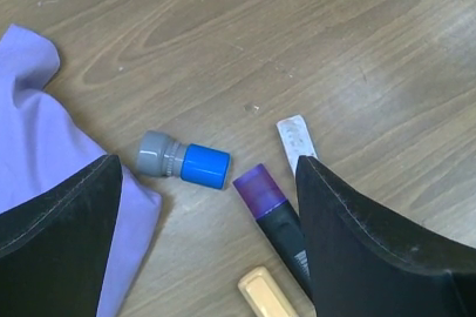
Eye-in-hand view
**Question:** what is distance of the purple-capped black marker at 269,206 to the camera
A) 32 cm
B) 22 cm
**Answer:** A

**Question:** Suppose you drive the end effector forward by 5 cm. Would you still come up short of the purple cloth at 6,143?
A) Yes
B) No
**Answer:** A

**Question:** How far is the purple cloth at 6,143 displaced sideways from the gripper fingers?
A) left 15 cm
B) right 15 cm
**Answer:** A

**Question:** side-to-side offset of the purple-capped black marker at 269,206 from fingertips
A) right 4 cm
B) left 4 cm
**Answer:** A

